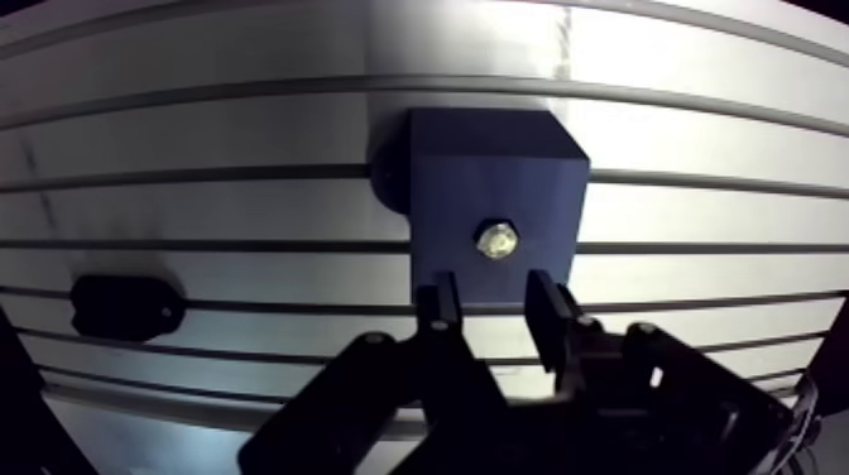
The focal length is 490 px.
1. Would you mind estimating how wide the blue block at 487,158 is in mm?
74
